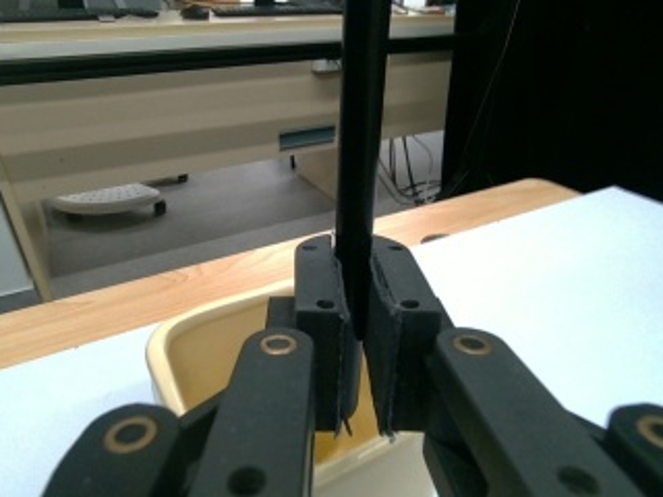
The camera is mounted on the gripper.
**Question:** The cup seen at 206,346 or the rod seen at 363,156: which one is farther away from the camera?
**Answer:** The cup

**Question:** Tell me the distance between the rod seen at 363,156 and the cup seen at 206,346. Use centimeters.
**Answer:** 11.3 cm

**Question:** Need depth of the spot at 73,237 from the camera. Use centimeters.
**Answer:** 159.3 cm

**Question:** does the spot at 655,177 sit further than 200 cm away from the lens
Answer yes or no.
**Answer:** No

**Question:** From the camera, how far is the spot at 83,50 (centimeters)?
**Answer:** 98.9 cm

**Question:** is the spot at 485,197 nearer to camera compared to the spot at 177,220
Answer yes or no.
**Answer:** Yes

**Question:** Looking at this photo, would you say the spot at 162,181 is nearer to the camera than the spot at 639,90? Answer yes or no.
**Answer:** No

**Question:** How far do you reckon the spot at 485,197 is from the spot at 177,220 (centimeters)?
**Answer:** 141.0 cm

